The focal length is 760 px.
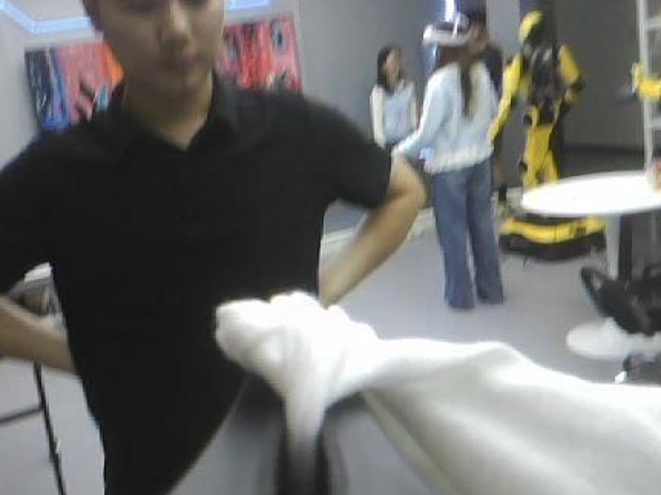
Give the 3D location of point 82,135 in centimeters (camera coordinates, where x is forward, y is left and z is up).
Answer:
(95.7, 31.8, 14.4)

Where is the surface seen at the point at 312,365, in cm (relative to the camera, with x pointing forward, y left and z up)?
(10.7, 0.3, -1.7)

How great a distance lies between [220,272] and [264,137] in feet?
0.627

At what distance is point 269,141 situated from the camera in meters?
1.015

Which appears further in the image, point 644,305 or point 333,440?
point 644,305

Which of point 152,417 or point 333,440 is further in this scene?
point 152,417

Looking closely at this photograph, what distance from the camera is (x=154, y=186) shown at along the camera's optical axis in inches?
37.42

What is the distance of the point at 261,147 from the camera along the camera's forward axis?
39.70 inches

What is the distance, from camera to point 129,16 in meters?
0.814

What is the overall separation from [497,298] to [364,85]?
2265 millimetres

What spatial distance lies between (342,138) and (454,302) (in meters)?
3.165

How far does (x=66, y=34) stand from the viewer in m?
4.928

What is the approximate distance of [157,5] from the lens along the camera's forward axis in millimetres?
808

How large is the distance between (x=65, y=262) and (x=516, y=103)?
142.75 inches

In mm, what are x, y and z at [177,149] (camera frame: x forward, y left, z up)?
(952, 195, 125)

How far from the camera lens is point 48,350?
3.683ft

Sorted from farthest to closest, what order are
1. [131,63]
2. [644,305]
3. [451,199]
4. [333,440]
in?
[451,199], [644,305], [131,63], [333,440]

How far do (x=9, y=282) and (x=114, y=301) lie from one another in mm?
181

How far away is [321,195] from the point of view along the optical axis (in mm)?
1085

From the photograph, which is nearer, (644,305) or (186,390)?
(186,390)

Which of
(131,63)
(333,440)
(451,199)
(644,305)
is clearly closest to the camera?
(333,440)

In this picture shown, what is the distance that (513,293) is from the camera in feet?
14.199

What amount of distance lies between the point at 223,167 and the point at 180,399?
12.69 inches
